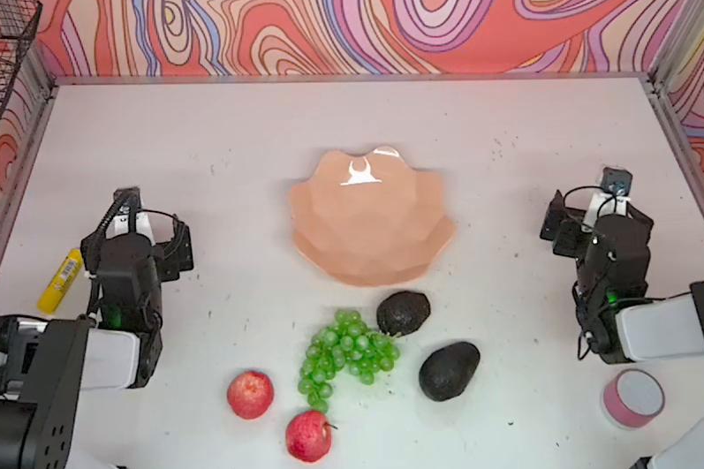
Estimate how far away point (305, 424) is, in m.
0.786
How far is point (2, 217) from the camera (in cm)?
109.0
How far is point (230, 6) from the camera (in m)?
1.158
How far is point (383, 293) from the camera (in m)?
0.927
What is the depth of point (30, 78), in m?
1.222
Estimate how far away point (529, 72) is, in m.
1.277
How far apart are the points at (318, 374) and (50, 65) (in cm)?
78.6
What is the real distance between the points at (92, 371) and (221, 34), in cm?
74.2
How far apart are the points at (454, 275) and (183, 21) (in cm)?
65.2
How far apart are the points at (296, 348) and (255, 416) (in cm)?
11.0
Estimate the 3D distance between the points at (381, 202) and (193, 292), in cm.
32.1
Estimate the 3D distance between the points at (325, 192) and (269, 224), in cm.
10.2
